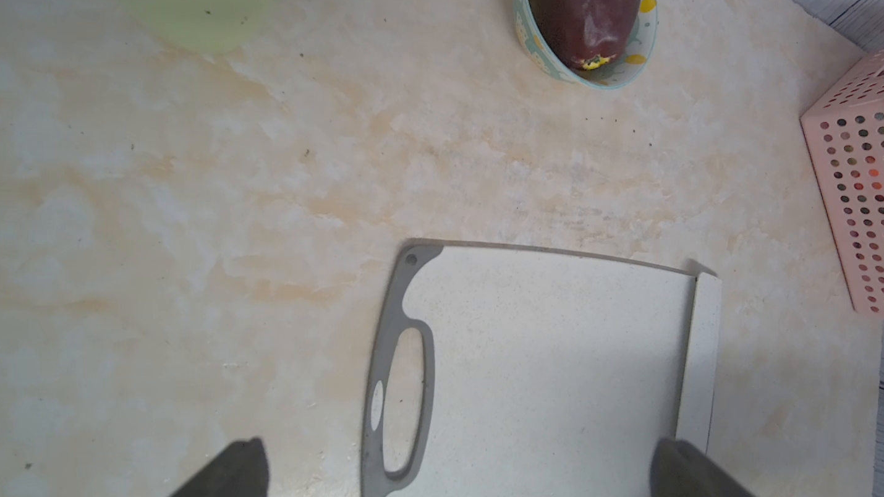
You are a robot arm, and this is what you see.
With respect to the cutting board at 570,345, the fingertips show up on the left side of the frame.
From the camera's view, the small bowl at 612,75 is located, with respect to the hand, on the right.
Sliding the small bowl at 612,75 over to the cutting board at 570,345 would move it in the image in this vertical direction: down.
